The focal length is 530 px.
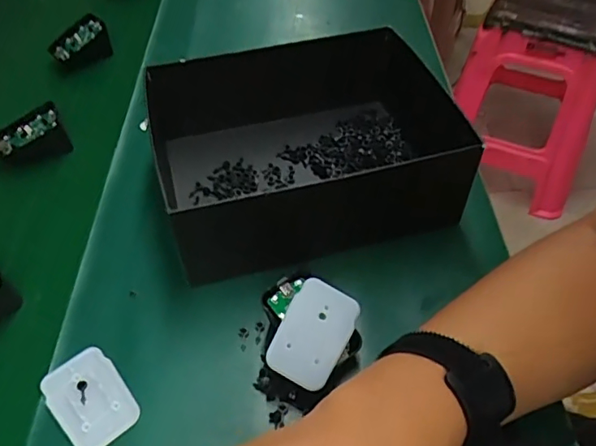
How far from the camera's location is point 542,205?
4.780 feet

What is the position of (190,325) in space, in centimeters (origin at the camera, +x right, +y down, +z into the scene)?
(-7.9, 7.5, 38.4)

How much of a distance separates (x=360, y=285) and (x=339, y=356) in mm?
76

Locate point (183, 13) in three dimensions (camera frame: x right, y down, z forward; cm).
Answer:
(-15.0, -27.5, 69.0)

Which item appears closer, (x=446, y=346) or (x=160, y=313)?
(x=446, y=346)

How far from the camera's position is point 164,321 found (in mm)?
388

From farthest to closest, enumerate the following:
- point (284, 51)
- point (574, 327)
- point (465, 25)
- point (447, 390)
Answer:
point (465, 25), point (284, 51), point (574, 327), point (447, 390)

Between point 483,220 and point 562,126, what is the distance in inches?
40.69

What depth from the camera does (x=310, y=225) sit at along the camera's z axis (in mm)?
393

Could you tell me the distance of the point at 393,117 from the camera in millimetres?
523

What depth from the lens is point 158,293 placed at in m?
0.404

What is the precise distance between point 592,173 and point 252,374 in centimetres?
148.8

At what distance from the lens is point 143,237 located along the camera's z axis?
436mm

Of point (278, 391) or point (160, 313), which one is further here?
point (160, 313)

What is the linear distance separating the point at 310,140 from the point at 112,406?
29.3cm

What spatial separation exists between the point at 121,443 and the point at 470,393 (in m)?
0.214

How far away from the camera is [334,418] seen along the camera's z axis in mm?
246

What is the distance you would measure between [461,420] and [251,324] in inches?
6.89

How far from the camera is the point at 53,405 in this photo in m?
0.345

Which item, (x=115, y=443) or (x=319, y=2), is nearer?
(x=115, y=443)

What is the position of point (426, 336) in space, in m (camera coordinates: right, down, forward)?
(0.071, 0.062, 0.290)

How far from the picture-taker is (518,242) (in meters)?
1.401

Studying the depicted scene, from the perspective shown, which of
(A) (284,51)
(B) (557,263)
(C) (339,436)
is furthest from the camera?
(A) (284,51)
